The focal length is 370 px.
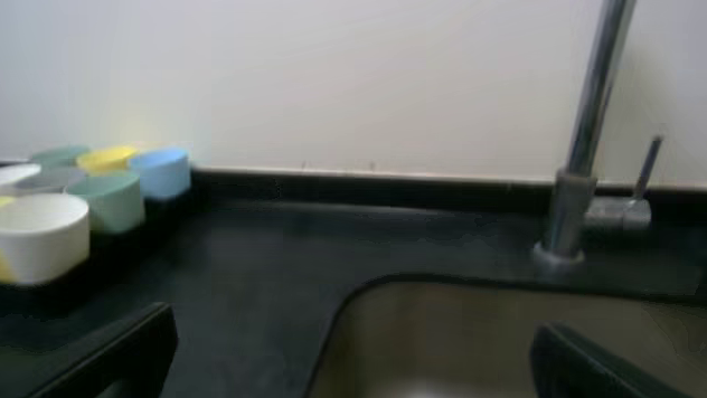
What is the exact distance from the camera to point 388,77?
1.452ft

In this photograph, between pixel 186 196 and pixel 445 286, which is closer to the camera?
pixel 445 286

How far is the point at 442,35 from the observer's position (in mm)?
410

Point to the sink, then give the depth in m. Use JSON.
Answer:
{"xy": [445, 332], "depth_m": 0.310}

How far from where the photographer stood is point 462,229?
43.7 centimetres

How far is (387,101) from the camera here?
1.492 ft

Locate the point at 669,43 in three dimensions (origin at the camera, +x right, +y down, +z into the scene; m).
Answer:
(0.325, -0.160, 0.376)

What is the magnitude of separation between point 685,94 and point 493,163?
20.4 cm

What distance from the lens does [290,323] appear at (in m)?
0.32

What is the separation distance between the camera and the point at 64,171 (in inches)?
18.14

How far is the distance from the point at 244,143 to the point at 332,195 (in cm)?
14.7

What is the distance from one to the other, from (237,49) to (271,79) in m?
0.06

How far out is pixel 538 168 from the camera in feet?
1.49

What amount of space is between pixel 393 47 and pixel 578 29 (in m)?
0.20

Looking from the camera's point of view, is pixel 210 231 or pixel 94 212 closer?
pixel 94 212

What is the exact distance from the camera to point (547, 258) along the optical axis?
0.38 m

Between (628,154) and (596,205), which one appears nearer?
(596,205)

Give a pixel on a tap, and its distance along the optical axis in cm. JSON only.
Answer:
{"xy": [584, 143], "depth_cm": 33.5}

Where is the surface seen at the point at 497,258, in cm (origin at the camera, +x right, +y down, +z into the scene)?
(15.1, 6.3, 38.4)
